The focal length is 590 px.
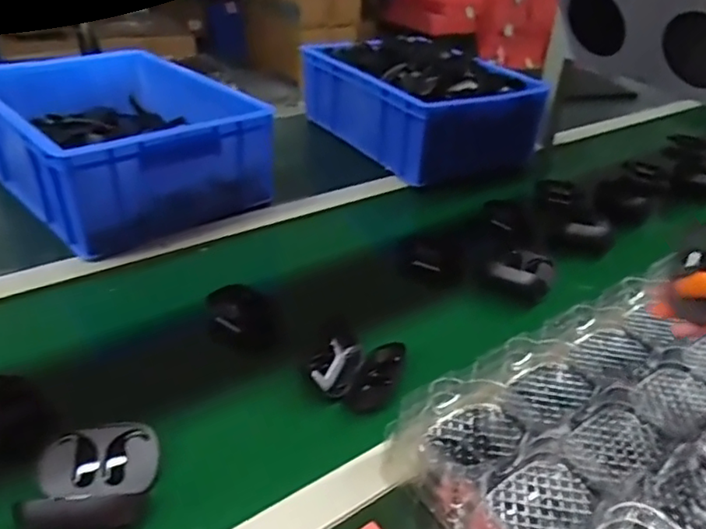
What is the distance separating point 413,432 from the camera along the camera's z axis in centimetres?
47.1

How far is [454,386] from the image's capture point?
51.2 centimetres

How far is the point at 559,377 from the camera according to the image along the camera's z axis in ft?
1.794

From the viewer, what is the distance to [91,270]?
74.5 cm

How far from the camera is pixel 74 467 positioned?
495mm

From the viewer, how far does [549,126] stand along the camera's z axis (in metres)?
1.121

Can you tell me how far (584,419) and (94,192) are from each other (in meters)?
0.582

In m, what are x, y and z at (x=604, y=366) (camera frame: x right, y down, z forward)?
(0.244, 0.098, 0.562)

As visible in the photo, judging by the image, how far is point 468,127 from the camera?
0.968 metres

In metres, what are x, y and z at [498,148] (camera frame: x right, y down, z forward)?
(0.256, -0.205, 1.030)

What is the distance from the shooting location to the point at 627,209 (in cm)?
89.6

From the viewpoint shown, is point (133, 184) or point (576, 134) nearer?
point (133, 184)

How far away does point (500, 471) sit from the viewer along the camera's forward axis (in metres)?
0.445

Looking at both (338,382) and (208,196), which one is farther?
(208,196)

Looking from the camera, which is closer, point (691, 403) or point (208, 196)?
point (691, 403)

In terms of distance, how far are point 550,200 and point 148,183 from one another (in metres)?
0.634

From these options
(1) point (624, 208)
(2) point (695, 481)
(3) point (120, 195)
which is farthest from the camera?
(1) point (624, 208)

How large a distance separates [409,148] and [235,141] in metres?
0.291

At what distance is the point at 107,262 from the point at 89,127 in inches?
10.90

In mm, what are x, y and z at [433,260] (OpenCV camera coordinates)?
(111, -5, 807)

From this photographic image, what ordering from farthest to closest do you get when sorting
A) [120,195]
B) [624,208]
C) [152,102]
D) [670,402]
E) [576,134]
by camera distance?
[576,134] → [152,102] → [624,208] → [120,195] → [670,402]

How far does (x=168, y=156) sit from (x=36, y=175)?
16.8 cm

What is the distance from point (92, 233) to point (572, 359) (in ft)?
1.848
